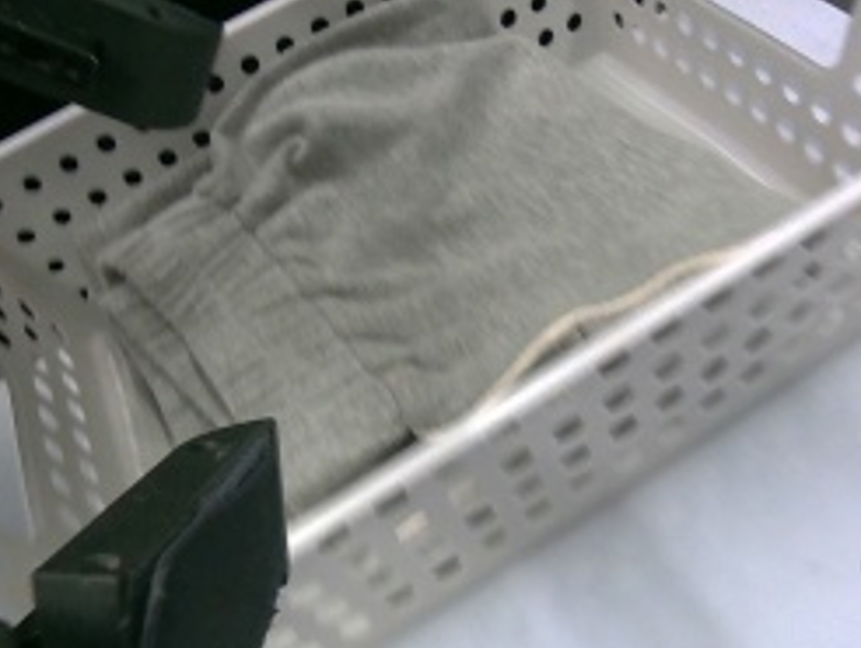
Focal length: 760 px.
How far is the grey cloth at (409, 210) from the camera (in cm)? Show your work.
True size ≈ 20.8 cm
Edge pixels: (144, 376), (596, 95)
Size in the image = √((596 - 144)² + (376 - 95)²) = 532 px
Distance from the camera = focal length · true size / size in the image = 760 · 20.8 / 532 = 29.7 cm
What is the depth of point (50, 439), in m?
0.241
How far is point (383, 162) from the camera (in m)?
0.304
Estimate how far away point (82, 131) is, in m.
0.271
